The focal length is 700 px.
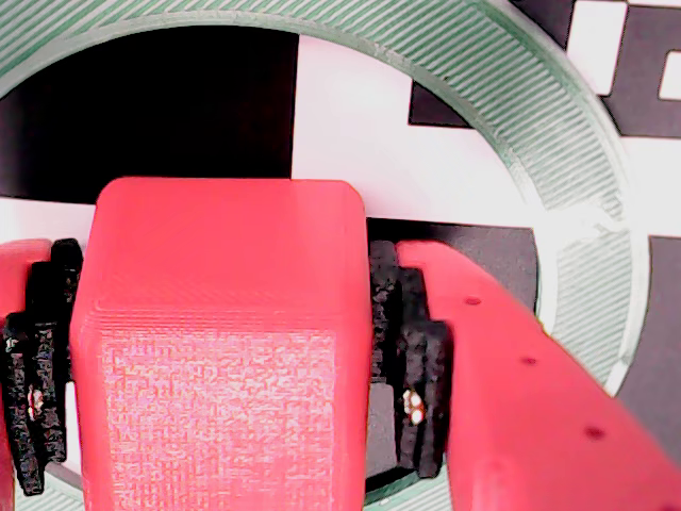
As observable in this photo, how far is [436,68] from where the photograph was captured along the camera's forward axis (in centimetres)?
4.6

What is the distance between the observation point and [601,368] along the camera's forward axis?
5.5cm

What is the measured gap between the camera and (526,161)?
4.9 cm

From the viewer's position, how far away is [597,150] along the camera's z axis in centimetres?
4.8

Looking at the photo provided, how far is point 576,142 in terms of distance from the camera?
0.05m

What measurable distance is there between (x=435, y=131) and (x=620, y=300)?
0.77 inches

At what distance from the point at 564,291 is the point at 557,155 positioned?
0.035 ft

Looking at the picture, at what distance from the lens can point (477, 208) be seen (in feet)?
0.17

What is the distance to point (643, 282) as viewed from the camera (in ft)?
0.17

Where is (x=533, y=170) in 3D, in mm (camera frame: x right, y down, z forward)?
(12, -6, 49)

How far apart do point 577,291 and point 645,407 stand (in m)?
0.01

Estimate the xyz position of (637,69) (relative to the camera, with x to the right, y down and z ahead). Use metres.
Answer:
(0.019, -0.012, 0.046)

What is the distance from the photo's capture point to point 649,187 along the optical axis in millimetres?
49

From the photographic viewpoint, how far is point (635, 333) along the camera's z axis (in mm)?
54

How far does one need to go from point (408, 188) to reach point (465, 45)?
0.42 inches

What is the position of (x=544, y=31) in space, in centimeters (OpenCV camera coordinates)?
(1.2, -1.4, 4.5)
